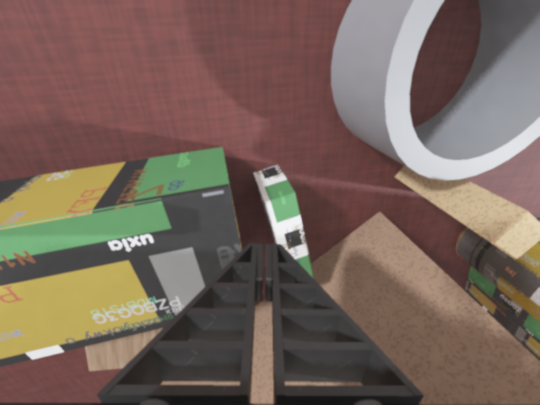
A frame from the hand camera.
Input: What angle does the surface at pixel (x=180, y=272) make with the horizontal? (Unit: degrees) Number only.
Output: 0
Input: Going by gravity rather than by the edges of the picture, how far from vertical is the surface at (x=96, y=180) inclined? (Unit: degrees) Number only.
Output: 0
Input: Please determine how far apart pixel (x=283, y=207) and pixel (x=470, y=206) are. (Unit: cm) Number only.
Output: 9.3
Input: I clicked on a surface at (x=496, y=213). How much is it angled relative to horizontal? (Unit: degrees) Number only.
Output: 90
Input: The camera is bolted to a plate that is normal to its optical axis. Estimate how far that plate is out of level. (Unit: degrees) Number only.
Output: 33
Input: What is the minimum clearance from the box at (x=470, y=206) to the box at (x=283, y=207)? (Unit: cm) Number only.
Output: 7.5
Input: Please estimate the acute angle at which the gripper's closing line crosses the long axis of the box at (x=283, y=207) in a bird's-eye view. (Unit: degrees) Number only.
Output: 75
